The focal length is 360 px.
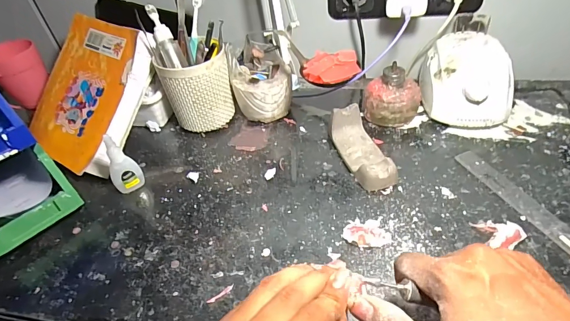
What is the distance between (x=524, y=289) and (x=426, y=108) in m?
0.34

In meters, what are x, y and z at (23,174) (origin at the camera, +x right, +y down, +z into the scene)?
(-0.327, 0.018, 0.450)

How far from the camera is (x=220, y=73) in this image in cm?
48.6

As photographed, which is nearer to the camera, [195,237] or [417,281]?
[417,281]

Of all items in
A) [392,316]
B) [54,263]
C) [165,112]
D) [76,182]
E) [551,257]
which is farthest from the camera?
[165,112]

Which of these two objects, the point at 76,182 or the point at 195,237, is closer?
the point at 195,237

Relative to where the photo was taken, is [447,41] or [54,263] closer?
[54,263]

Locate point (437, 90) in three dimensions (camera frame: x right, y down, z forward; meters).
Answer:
(0.204, -0.093, 0.480)

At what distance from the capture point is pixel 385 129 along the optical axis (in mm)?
503

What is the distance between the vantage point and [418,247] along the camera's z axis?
0.36 m

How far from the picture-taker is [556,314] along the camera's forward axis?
0.20 metres

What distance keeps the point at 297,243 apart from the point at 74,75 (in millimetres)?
408

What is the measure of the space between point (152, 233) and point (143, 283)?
0.06 metres

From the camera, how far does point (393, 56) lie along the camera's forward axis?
593 millimetres

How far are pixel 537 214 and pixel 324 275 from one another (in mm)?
268

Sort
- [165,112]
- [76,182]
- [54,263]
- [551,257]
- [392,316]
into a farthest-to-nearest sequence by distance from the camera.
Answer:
[165,112]
[76,182]
[54,263]
[551,257]
[392,316]

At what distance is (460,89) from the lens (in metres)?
0.46

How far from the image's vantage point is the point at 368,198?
415 mm

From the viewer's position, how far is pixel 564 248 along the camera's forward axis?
0.34m

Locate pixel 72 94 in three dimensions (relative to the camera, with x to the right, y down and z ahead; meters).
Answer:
(-0.304, -0.095, 0.514)

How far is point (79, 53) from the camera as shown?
526 mm

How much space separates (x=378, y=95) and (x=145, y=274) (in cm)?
35.6

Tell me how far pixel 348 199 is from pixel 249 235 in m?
0.12
